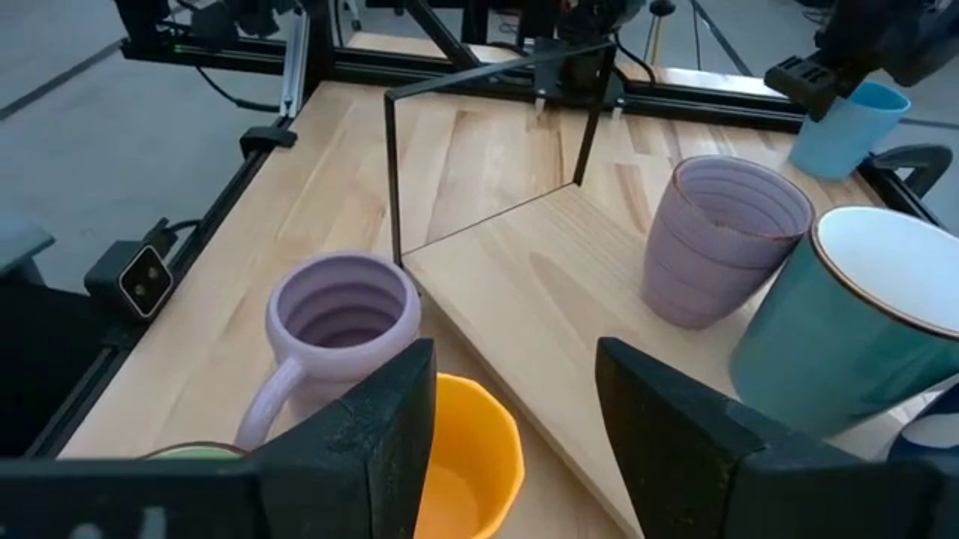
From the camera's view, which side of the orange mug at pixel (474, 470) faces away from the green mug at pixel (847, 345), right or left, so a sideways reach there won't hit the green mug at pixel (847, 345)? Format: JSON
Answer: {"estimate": "left"}
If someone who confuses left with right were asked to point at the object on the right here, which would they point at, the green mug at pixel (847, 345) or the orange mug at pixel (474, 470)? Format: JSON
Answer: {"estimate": "the orange mug"}
